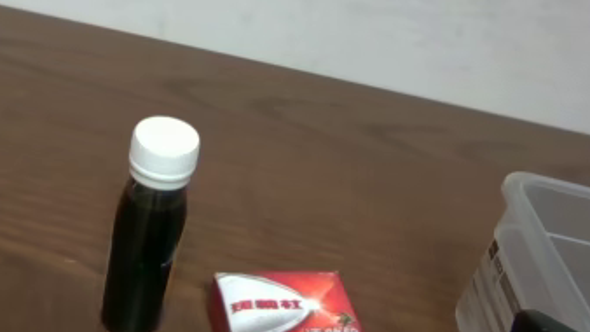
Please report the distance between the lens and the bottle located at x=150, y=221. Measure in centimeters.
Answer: 25.1 cm from the camera.
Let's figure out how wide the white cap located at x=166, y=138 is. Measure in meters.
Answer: About 0.027 m, judging by the image.
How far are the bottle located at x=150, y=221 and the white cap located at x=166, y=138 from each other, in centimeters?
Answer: Around 3.9 cm, point to point.
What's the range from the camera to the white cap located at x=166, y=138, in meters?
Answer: That's 0.239 m.
